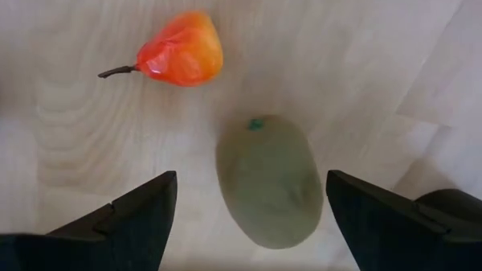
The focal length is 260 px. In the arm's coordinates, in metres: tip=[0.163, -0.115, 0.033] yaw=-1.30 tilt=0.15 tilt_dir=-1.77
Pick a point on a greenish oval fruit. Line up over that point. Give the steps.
Greenish oval fruit: pixel (270, 186)
Going straight down, the gripper lands at: (244, 163)
Gap right in the picture ≈ 0.010 m
Gap up in the picture ≈ -0.007 m
Picture right, in the arm's axes = (cos(yaw), sin(yaw)) = (cos(-1.30), sin(-1.30)) = (0.267, -0.964)
Picture up, in the arm's axes = (-sin(yaw), cos(yaw)) = (0.964, 0.267)
Move = gap right * picture right + gap up * picture up = 0.010 * (0.267, -0.964) + (-0.007) * (0.964, 0.267) = (-0.004, -0.012) m
Goal = tip + move = (0.163, -0.115) + (-0.004, -0.012) = (0.159, -0.127) m
Distance to move = sqrt((-0.004)^2 + (-0.012)^2) = 0.013 m
Already lined up (within 0.02 m)? 0.013 < 0.02, so yes
